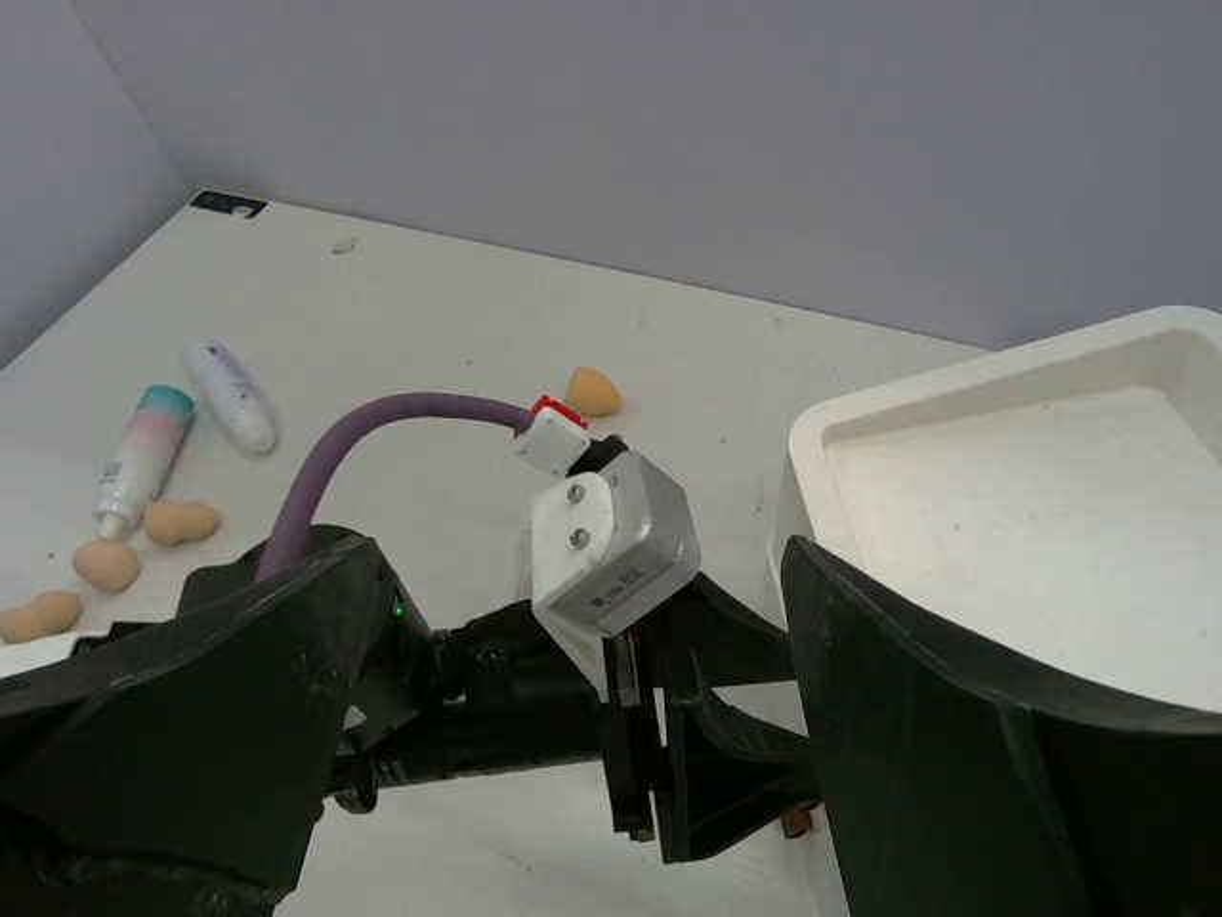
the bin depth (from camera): 32.1 centimetres
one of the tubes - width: 4.6 centimetres
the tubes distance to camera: 69.7 centimetres
